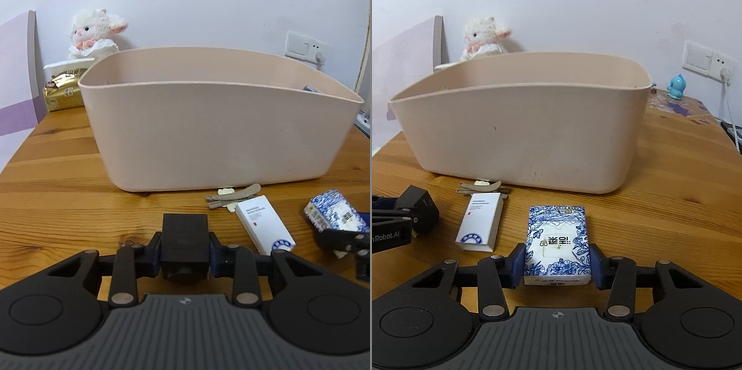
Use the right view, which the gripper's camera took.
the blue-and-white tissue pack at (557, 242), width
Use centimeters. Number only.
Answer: 4.1
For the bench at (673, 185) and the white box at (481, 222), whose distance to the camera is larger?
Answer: bench
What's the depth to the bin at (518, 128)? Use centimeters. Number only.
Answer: 16.2
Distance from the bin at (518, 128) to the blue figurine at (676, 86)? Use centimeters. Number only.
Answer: 50.4
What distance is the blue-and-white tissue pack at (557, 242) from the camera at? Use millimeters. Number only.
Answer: 137
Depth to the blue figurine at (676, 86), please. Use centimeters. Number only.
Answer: 44.3
